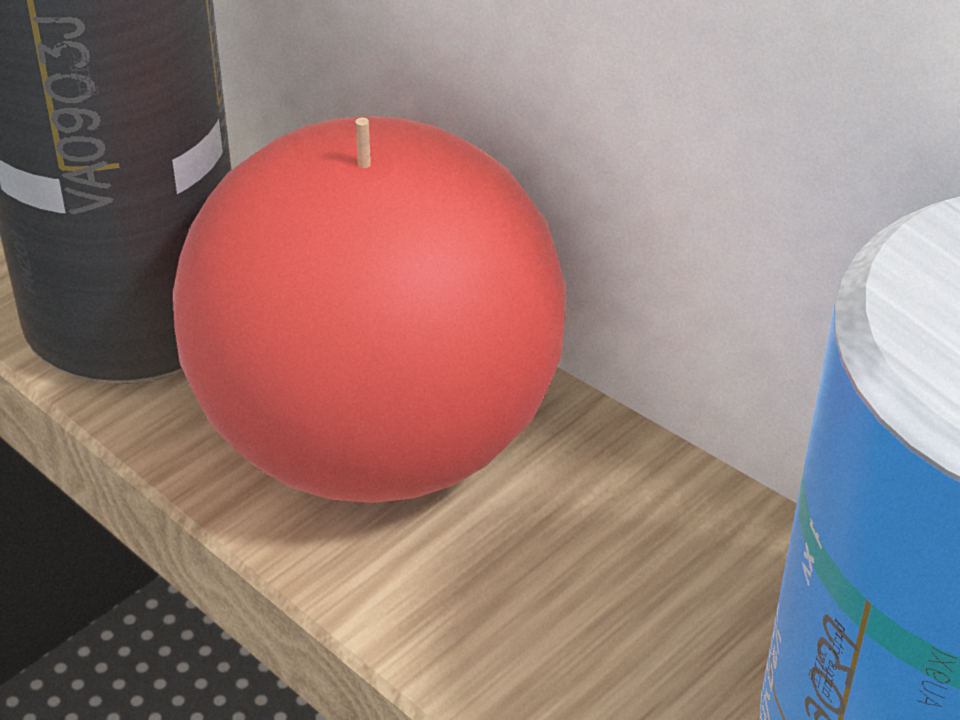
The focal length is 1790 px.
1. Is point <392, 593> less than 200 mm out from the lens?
Nope
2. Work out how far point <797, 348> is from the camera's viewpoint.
362 mm
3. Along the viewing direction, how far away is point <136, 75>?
356 mm
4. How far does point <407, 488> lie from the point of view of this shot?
360 mm
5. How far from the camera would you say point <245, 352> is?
344 mm
